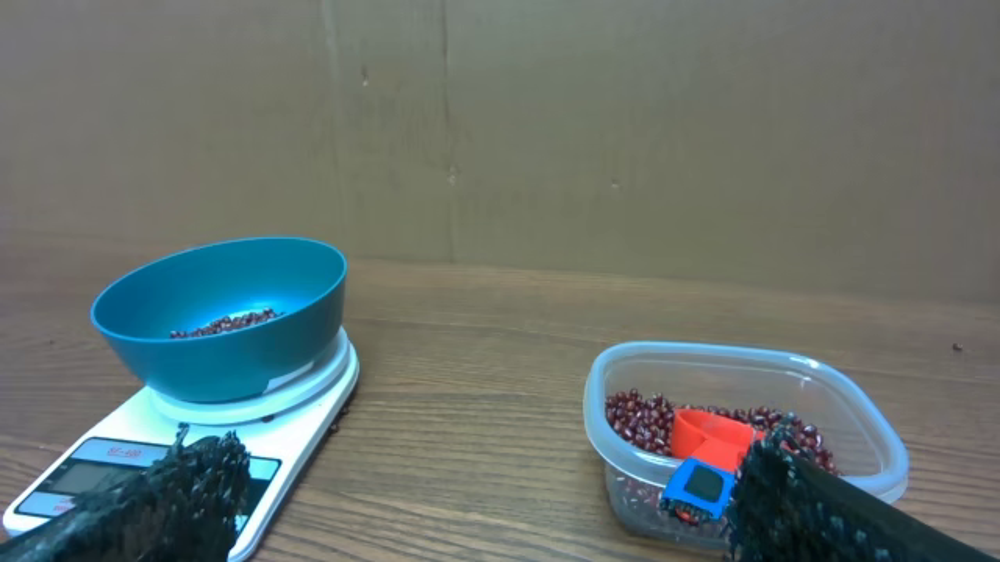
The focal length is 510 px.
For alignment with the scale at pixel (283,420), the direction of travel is left.
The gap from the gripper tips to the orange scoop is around 0.209 m.
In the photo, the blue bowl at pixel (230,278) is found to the left of the gripper.
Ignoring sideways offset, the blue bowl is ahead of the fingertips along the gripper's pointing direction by 0.324 m.
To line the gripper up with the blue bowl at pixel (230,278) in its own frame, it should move 0.232 m to the left and 0.110 m down.
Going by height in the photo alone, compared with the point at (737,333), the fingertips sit lower.
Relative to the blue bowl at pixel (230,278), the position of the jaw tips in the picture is lower.
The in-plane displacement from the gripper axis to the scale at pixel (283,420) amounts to 0.148 m to the left and 0.163 m down.
